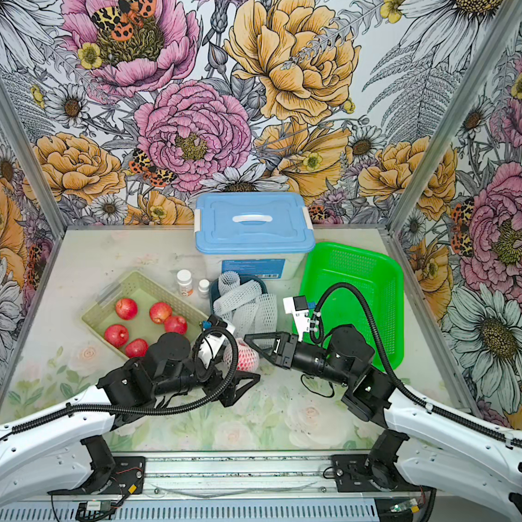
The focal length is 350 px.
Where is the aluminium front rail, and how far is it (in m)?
(287, 489), 0.740 m
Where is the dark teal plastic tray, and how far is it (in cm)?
(214, 290), 100.3 cm
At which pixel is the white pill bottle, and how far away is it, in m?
(184, 276), 1.017 m
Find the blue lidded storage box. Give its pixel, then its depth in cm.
(266, 235), 97.6 cm
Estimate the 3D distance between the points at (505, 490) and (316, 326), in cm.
34.5
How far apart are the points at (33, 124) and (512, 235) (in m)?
1.235
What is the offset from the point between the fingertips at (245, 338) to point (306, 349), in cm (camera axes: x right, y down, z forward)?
11.0, 0.9, -5.5
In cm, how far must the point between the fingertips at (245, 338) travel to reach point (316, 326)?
14.4
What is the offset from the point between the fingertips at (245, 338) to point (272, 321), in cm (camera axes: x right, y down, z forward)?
8.6, -0.2, 17.7
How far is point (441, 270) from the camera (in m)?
1.023
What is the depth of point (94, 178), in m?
1.124
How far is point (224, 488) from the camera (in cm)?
74.3
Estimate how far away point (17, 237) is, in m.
1.016
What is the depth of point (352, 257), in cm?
106.3
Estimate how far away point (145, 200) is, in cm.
120.0
